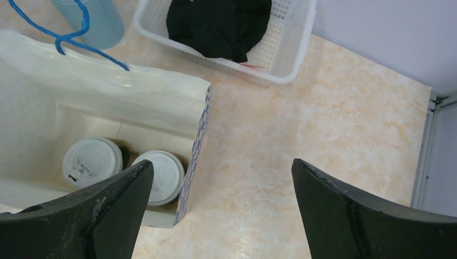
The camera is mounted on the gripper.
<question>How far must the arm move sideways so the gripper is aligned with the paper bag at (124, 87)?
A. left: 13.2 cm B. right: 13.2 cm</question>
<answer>A. left: 13.2 cm</answer>
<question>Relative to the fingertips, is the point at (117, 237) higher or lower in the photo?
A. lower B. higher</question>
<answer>A. lower</answer>
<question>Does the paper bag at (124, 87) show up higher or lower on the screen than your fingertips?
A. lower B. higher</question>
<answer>B. higher</answer>
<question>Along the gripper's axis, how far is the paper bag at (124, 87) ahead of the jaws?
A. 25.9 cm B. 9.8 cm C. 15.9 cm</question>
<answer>C. 15.9 cm</answer>
